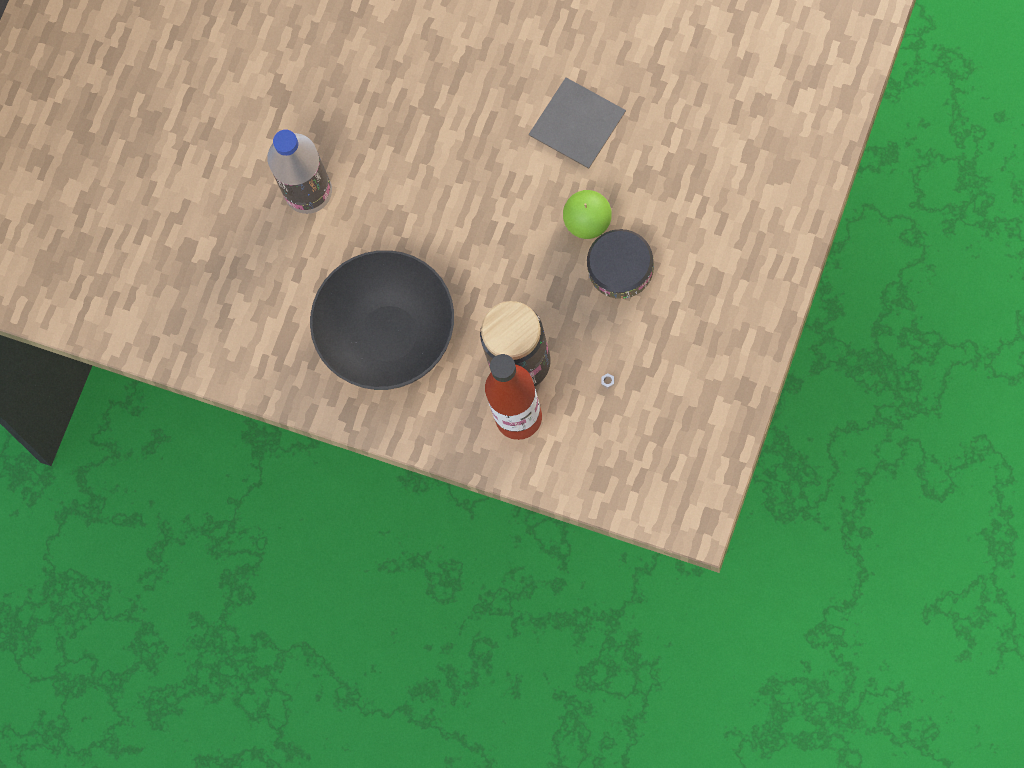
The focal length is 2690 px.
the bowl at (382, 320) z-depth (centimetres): 347
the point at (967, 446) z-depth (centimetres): 428
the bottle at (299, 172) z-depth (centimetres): 339
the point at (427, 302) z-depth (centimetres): 346
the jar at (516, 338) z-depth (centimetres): 330
